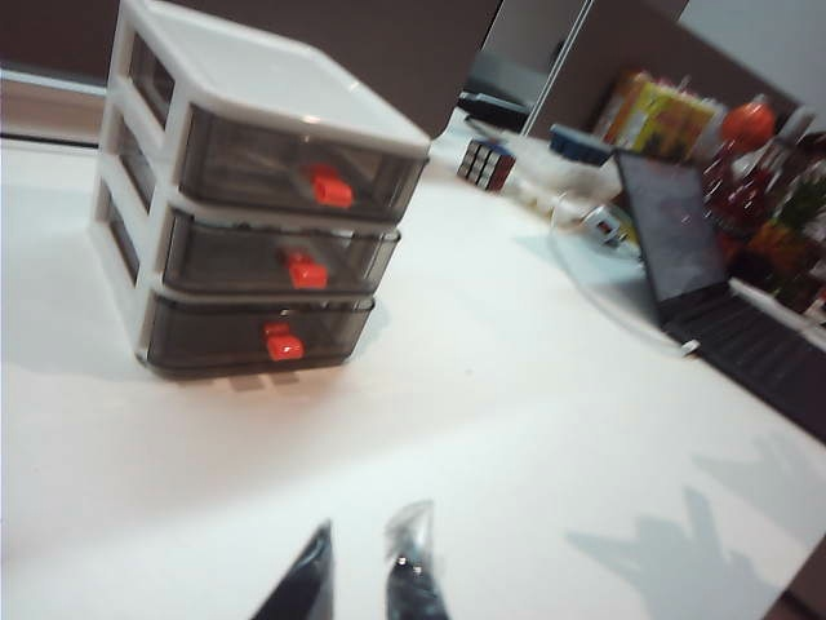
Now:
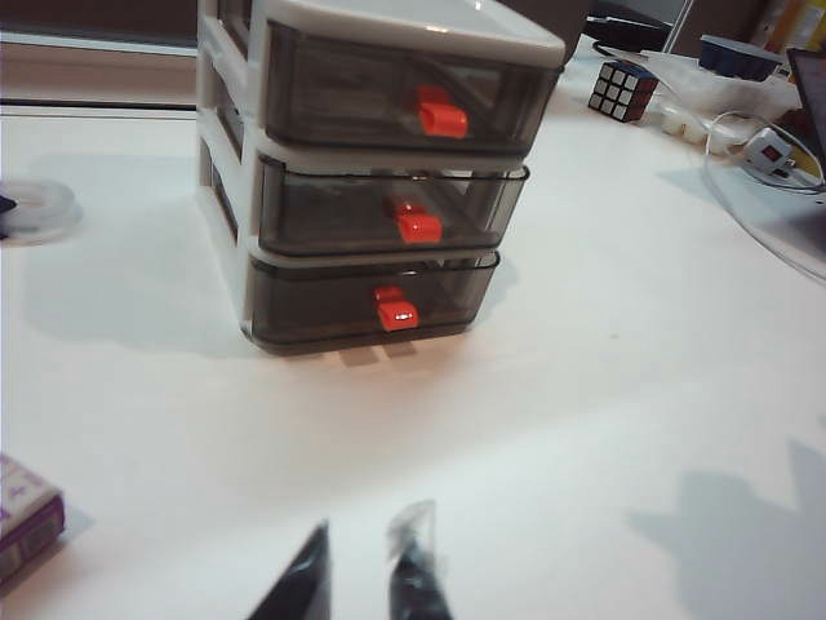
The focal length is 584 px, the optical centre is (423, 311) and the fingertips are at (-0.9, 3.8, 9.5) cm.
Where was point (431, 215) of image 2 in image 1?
[318, 265]
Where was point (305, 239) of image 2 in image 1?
[205, 279]
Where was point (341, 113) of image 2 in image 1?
[245, 179]
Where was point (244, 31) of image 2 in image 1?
[156, 95]
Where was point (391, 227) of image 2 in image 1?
[283, 274]
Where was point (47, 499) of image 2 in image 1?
out of view
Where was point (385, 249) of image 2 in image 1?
[276, 291]
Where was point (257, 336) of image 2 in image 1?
[152, 362]
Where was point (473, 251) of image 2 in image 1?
[352, 296]
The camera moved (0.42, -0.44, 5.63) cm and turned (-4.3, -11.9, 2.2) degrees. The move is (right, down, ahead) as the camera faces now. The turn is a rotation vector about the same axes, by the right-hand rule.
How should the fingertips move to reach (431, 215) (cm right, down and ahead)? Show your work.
In image 1: (318, 265)
Lens distortion: small
Without the rotation = (318, 265) rotated by (4.3, 11.9, -2.2) degrees = (438, 223)
Disparity in y = 223 − 215 = 8 px, too small to triangulate
Estimated depth ≈ 27.0 cm
Right of the camera = (x − centre x) × depth ÷ focal length = (431 − 423) × 27.0 ÷ 584 = 0.4 cm
Down from the camera = (y − centre y) × depth ÷ focal length = (215 − 311) × 27.0 ÷ 584 = -4.4 cm
From the fingertips = (right, down, depth) − fingertips = (0.4, -4.4, 27.0) − (-0.9, 3.8, 9.5) = (1.3, -8.2, 17.5) cm
If I closed now, would that point be between the fingertips? no
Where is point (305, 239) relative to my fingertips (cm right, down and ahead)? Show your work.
In image 1: (205, 279)
Lens distortion: small, but there's too little parallax to triangulate reliably
Estimated depth ≈ 25.9 cm
Right of the camera = (x − centre x) × depth ÷ focal length = (305 − 423) × 25.9 ÷ 584 = -5.2 cm
Down from the camera = (y − centre y) × depth ÷ focal length = (239 − 311) × 25.9 ÷ 584 = -3.2 cm
From the fingertips = (right, down, depth) − fingertips = (-5.2, -3.2, 25.9) − (-0.9, 3.8, 9.5) = (-4.3, -7.0, 16.4) cm
If I closed now, would that point be between the fingertips? no
